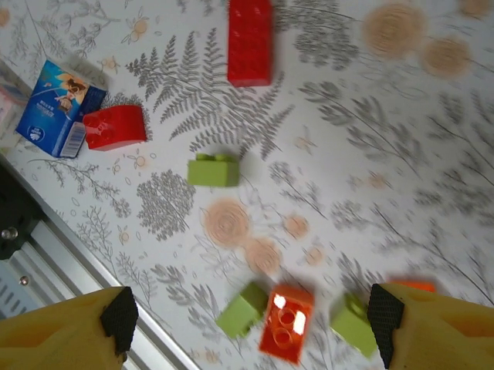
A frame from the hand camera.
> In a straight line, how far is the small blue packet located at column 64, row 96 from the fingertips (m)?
approx. 0.258 meters
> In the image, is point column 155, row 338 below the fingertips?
yes
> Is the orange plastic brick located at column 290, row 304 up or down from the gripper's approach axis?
down
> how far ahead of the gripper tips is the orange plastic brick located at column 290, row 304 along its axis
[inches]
approx. 3.7 inches
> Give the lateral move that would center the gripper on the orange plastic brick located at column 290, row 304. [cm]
3.0 centimeters right
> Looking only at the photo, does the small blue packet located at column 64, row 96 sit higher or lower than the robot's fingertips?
higher
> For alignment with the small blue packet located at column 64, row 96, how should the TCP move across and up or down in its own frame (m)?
0.160 meters left, 0.031 meters up
